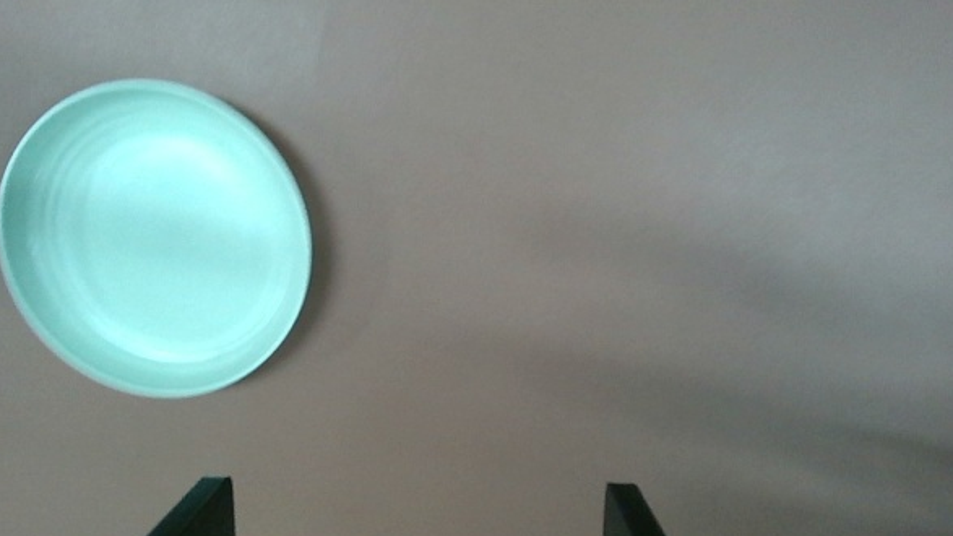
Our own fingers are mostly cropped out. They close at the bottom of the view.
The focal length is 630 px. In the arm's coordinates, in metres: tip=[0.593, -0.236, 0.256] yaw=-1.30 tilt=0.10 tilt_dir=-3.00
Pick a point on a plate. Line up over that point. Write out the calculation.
Plate: pixel (153, 239)
Spot straight below the gripper: (449, 300)
Error right in the image ≈ -0.194 m
Error up in the image ≈ 0.046 m
Image right, in the arm's axes = (cos(yaw), sin(yaw)) = (cos(-1.30), sin(-1.30)) = (0.267, -0.964)
Image up, in the arm's axes = (-sin(yaw), cos(yaw)) = (0.964, 0.267)
Move = error right × image right + error up × image up = -0.194 × (0.267, -0.964) + 0.046 × (0.964, 0.267) = (-0.007, 0.199) m
Target = tip + move = (0.593, -0.236) + (-0.007, 0.199) = (0.586, -0.037) m
Length of the move = √((-0.007)² + 0.199²) = 0.199 m
Lined up to begin with (within 0.02 m)? 0.199 ≥ 0.02, so no
